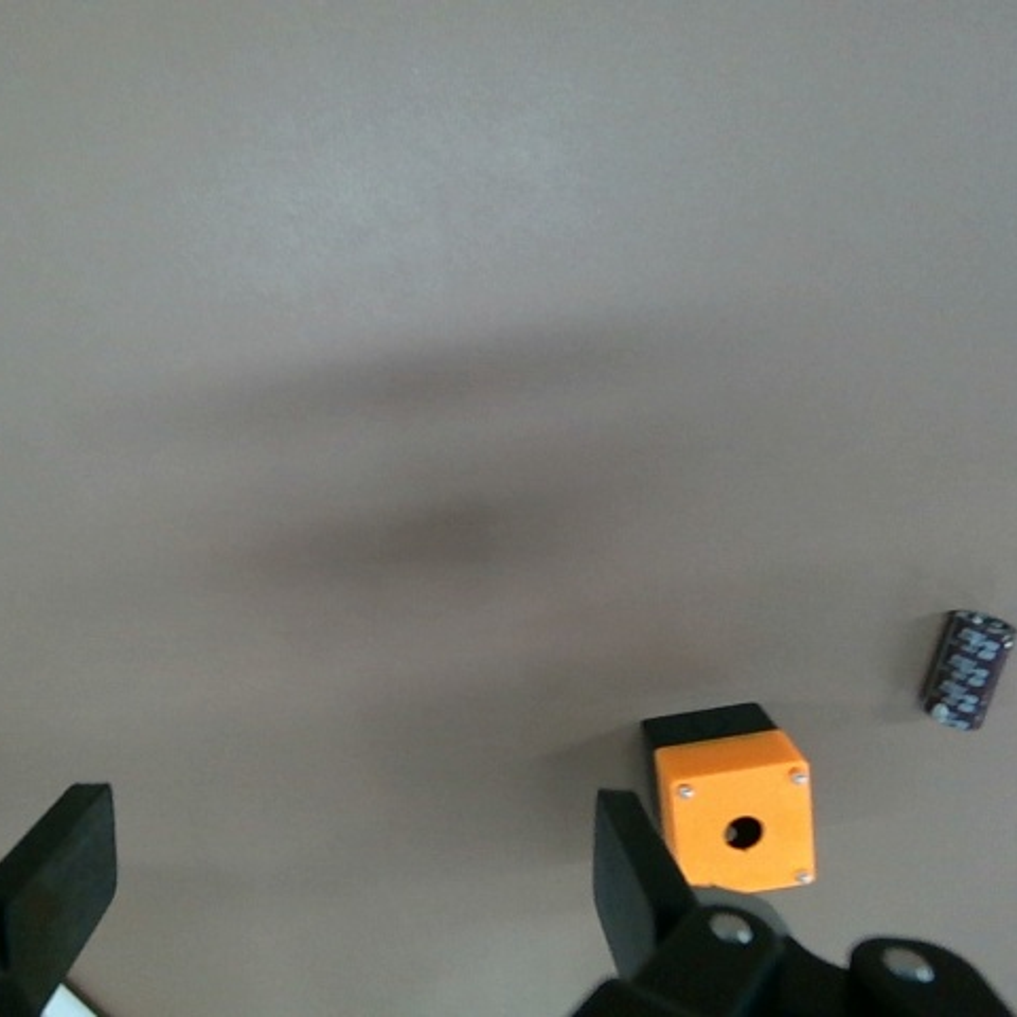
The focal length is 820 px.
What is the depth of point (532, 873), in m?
0.516
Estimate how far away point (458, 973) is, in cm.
53.9
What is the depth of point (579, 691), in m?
0.480
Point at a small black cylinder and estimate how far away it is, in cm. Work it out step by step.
Pixel: (967, 668)
Opposite edges: (946, 725), (984, 615)
Apparent size = sqrt((984 - 946)^2 + (725 - 615)^2) = 116 px
Real size: about 6.6 cm
Distance = focal length * real size / apparent size = 820 * 6.6 / 116 = 46.7 cm
